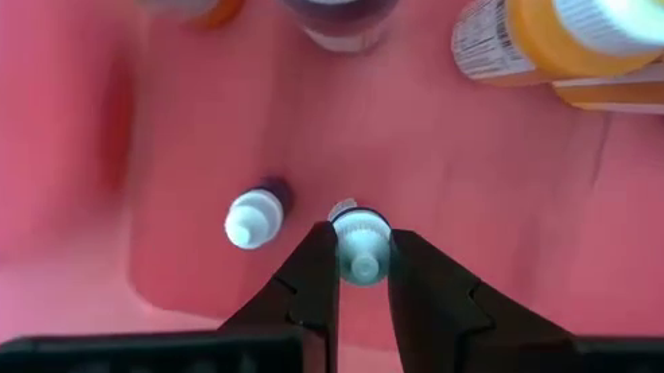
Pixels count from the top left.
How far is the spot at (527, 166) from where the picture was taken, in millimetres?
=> approx. 173 mm
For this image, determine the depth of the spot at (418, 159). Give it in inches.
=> approx. 6.9 in
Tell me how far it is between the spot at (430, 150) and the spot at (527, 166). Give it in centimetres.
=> approx. 3.9 cm
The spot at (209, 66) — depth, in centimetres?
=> approx. 17.3 cm
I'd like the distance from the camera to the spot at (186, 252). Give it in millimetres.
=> approx. 193 mm
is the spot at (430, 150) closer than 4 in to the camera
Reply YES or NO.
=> NO
